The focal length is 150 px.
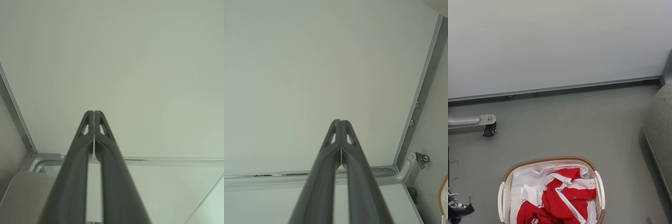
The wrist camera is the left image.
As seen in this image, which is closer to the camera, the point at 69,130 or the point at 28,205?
the point at 28,205

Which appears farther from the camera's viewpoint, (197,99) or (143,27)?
(197,99)

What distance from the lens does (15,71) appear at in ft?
1.86

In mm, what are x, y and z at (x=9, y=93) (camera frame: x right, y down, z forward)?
(-463, -85, 627)

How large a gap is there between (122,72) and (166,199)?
3.281 ft

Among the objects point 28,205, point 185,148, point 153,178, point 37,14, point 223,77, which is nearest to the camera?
point 37,14

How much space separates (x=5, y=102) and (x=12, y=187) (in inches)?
15.69

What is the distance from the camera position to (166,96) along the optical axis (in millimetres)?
640

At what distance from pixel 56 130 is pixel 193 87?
0.64m

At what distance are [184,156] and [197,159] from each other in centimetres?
6.5

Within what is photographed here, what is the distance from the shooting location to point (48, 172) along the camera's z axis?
3.228 feet

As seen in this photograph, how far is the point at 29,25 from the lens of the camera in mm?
470

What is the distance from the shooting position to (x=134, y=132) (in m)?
0.78

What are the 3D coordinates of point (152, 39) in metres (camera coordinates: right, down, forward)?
(0.134, -0.241, 0.513)

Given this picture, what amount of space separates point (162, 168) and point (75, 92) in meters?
0.65

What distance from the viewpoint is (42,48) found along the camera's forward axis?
20.49 inches

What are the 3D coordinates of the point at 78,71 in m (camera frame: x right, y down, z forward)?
(-0.133, -0.160, 0.583)

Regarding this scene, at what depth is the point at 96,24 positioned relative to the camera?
0.49m

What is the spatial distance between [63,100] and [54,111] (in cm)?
8.3

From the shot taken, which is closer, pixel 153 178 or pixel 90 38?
pixel 90 38

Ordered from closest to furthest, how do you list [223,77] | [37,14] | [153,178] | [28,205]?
[37,14] < [28,205] < [223,77] < [153,178]

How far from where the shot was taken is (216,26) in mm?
484

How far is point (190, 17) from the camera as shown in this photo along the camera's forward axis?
47.0 cm
